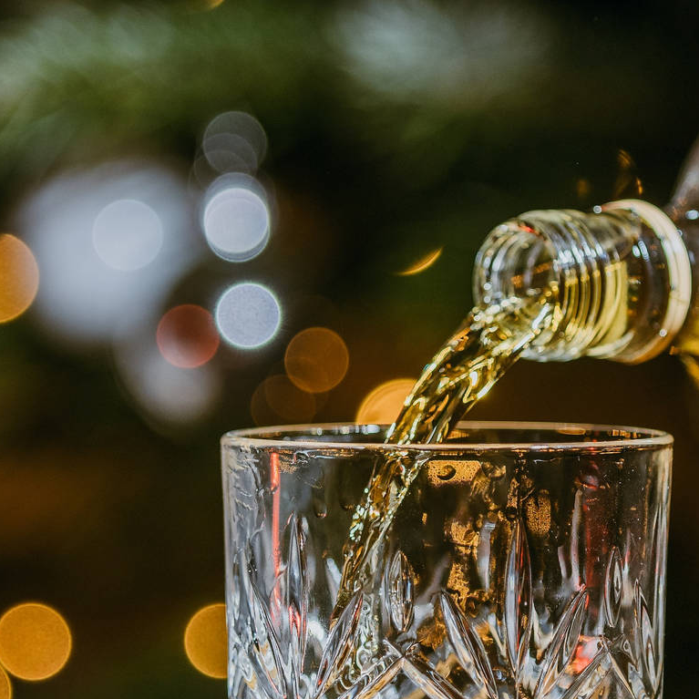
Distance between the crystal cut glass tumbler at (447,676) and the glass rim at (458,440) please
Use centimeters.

8.1cm

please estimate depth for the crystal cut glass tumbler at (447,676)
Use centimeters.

48.2cm

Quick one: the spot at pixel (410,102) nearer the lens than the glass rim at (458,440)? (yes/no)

No

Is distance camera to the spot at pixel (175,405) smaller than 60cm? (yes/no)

No

